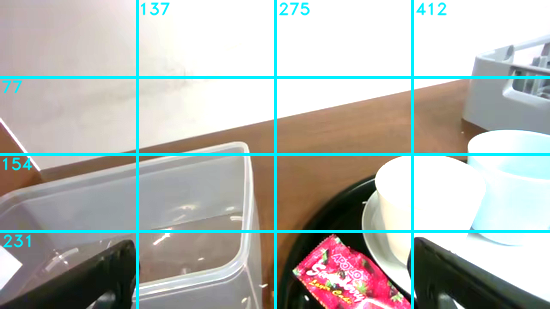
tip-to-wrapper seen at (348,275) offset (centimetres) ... right by 7 / down by 13 / forward by 11
